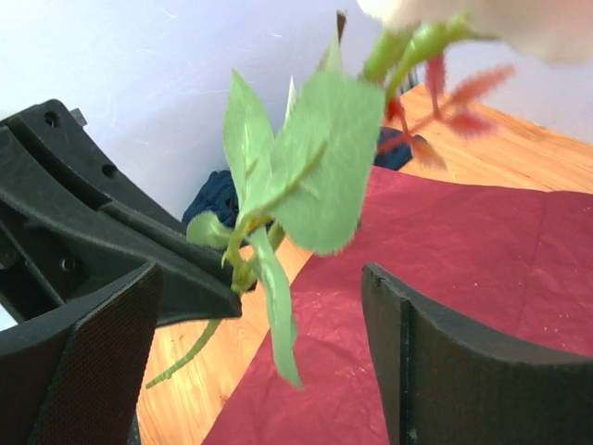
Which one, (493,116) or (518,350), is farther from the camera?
(493,116)

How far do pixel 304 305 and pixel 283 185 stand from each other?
44.6 cm

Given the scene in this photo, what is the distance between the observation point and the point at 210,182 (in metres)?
0.721

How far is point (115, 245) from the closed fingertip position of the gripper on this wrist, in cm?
6.1

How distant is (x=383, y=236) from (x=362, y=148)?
0.501m

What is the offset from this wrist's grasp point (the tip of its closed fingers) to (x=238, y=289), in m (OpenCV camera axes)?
(-0.011, 0.009, 0.012)

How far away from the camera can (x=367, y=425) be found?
407 millimetres

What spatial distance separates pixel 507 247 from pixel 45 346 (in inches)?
20.17

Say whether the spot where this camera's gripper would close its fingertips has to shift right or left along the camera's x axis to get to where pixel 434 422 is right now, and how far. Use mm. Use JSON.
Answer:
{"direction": "right", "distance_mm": 41}

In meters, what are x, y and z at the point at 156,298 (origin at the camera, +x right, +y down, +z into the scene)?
(-0.049, 0.026, 0.137)

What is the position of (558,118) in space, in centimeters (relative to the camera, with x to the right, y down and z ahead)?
(36.7, -14.7, 57.1)

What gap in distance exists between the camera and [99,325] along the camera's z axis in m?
0.093

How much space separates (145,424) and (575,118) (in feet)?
2.264

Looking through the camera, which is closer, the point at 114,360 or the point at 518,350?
the point at 518,350

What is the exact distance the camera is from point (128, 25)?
0.559 m

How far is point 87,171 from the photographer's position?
0.168 metres

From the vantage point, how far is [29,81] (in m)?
0.537

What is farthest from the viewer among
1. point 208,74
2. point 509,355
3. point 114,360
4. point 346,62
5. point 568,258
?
point 346,62

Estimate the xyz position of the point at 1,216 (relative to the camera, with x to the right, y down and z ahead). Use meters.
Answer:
(-0.117, -0.002, 0.151)

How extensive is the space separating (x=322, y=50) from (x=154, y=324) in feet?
2.207

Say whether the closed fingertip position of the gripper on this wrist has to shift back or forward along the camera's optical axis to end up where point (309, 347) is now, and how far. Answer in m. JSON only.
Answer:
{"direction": "forward", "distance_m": 0.338}

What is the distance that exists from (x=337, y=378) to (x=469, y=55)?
1.770ft

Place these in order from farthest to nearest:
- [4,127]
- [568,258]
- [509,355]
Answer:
[568,258]
[4,127]
[509,355]

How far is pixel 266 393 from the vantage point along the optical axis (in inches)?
18.38

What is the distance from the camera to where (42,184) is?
154 millimetres

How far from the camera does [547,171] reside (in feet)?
1.780

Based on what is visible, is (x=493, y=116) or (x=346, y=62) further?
(x=346, y=62)
